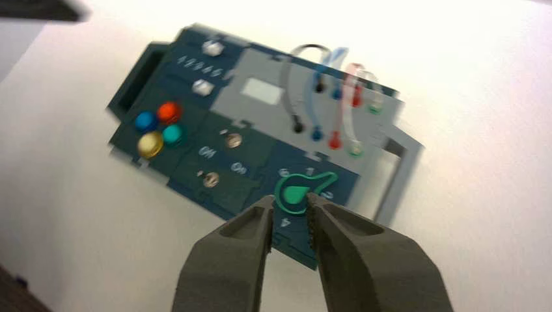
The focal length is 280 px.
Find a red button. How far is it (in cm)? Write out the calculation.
Location: (169, 112)
Opposite edges: (160, 121), (177, 104)
Size in pixels = √((177 − 160)² + (121 − 104)²) = 24 px
True size ≈ 3.1 cm
Depth = focal length × true size ÷ size in pixels = 280 × 3.1 ÷ 24 = 36.2 cm
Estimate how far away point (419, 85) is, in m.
0.402
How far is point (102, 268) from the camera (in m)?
0.412
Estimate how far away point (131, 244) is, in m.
0.414
